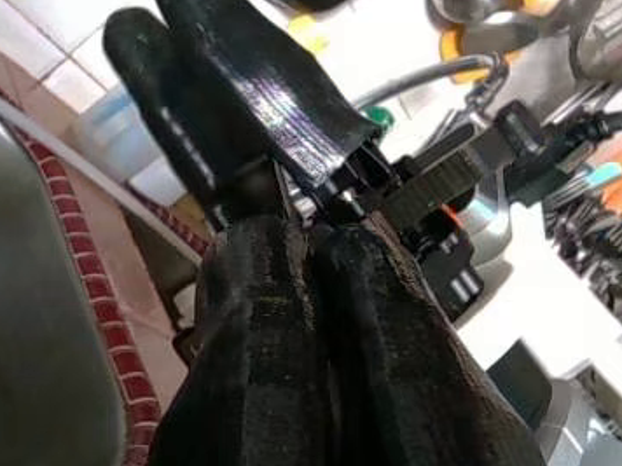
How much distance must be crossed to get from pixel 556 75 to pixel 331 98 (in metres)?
0.824

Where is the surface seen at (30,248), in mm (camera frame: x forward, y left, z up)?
(463, 191, -11)

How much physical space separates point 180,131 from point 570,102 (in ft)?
2.964

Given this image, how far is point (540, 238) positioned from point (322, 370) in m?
0.149

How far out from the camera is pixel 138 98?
15.9 cm

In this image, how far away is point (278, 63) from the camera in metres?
0.151

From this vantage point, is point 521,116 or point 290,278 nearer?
point 290,278

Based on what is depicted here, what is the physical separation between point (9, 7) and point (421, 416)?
0.559 metres

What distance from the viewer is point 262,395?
0.199 feet

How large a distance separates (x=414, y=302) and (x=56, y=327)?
15.75 inches

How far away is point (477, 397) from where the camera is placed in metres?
0.064

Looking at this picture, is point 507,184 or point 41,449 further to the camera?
point 41,449

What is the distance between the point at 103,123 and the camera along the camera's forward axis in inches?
21.09

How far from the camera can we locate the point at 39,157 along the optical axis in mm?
495

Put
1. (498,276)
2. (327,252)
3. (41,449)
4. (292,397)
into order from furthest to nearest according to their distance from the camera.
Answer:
(41,449) > (498,276) > (327,252) > (292,397)

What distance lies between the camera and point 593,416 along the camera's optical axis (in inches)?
7.41

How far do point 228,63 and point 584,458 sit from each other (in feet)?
0.422

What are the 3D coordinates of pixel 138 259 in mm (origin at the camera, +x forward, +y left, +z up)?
(529, 132, -20)

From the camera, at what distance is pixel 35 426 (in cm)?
40.4

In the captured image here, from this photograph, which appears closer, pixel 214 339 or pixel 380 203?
pixel 214 339

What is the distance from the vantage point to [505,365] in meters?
0.168

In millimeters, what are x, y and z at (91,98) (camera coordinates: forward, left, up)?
(620, 199, 122)

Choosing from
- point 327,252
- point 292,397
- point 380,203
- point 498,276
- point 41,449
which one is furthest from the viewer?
point 41,449
